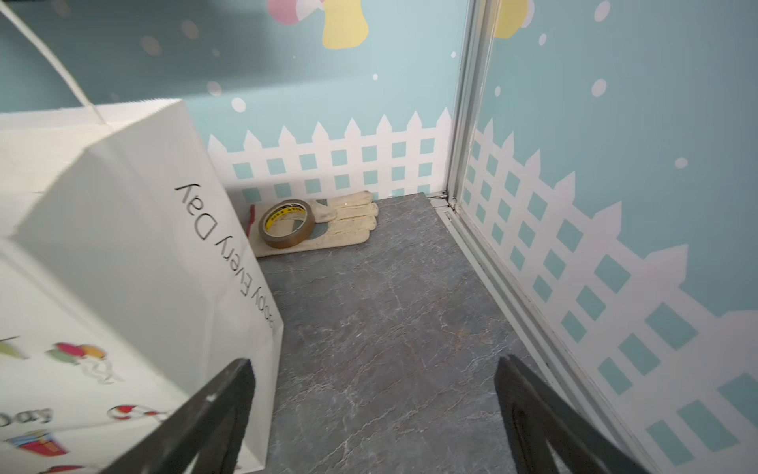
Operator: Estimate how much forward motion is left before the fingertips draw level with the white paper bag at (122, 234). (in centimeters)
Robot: Around 5.3 cm.
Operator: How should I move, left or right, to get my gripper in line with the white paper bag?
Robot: Left.
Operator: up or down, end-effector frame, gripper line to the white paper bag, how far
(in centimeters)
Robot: Up 2.7 cm.
